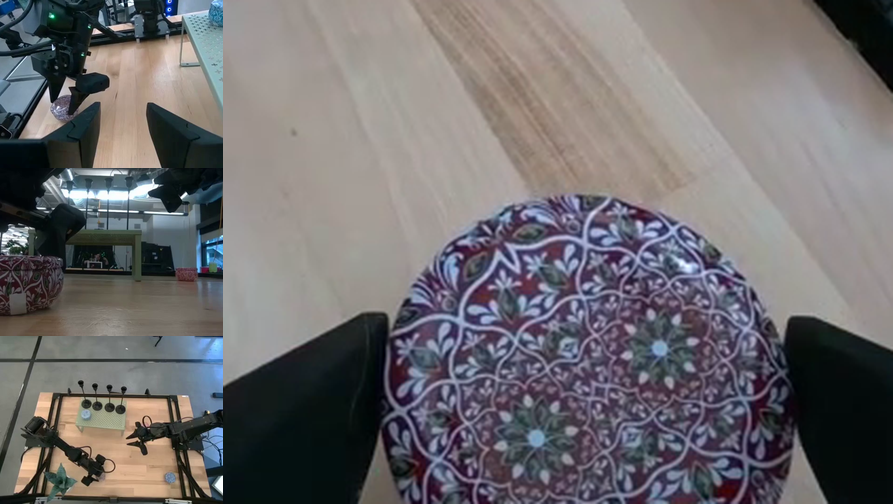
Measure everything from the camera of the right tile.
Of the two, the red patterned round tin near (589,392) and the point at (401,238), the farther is the point at (401,238).
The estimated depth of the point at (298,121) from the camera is six inches.
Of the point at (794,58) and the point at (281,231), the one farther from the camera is the point at (794,58).
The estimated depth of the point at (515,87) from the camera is six inches.
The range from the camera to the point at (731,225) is six inches.
